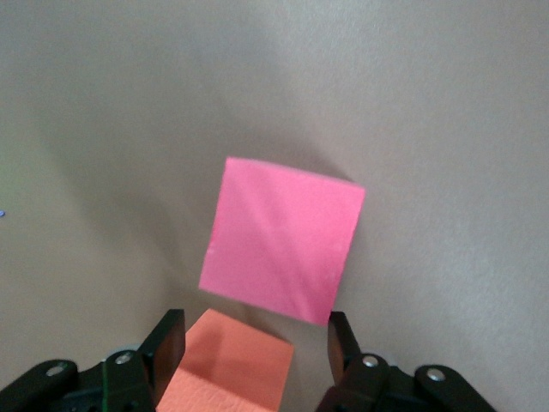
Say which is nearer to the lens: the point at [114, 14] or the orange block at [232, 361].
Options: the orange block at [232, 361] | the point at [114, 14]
the orange block at [232, 361]
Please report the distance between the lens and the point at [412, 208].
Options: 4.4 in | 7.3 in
7.3 in
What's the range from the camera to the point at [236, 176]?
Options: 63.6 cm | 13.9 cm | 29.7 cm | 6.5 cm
13.9 cm
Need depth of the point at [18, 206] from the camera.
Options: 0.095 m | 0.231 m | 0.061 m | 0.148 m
0.231 m
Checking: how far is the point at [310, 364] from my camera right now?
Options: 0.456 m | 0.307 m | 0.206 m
0.206 m
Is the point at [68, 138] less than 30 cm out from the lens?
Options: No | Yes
Yes
